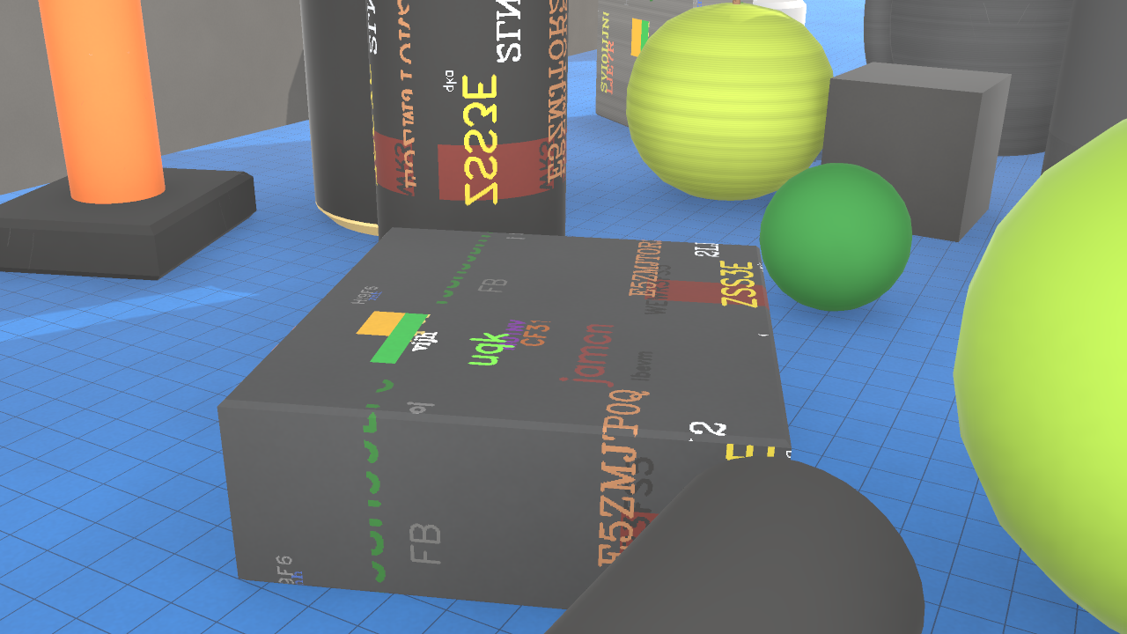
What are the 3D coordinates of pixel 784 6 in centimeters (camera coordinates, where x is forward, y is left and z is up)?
(68.6, -14.7, 20.6)

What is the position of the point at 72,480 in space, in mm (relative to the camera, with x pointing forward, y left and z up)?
(177, 84, -28)

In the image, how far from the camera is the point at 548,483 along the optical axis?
0.454ft

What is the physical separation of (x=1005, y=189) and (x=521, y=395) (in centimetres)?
28.7

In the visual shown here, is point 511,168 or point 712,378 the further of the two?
point 511,168

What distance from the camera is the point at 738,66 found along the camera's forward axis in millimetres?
313

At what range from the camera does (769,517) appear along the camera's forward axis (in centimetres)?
10.9

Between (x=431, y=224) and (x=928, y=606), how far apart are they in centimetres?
13.6

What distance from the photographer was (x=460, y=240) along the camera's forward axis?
0.209 m

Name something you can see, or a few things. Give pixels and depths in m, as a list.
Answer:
- ball (836, 237): 0.235 m

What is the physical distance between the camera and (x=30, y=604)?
5.75 inches

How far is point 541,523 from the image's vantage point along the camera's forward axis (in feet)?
0.462

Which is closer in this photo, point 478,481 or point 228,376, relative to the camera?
point 478,481

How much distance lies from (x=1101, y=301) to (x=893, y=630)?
0.143ft

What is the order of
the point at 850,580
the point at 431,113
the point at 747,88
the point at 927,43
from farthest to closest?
the point at 927,43 > the point at 747,88 > the point at 431,113 > the point at 850,580

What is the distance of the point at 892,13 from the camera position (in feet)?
1.406

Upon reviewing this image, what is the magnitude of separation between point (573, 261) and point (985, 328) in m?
0.084

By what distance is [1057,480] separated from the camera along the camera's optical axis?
121 millimetres
